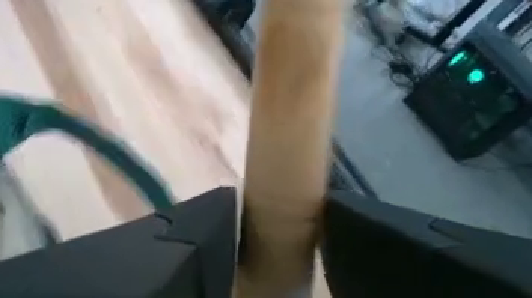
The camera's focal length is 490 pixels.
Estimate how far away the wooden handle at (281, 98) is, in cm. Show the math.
Real size ≈ 1.5 cm
Endpoints: (251, 96), (334, 104)
Size in the image = sqrt((334 - 251)^2 + (104 - 96)^2) = 83 px
Distance = focal length * real size / size in the image = 490 * 1.5 / 83 = 8.9 cm
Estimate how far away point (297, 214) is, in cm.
9.3
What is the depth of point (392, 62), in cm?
320.7
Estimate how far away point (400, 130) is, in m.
2.653
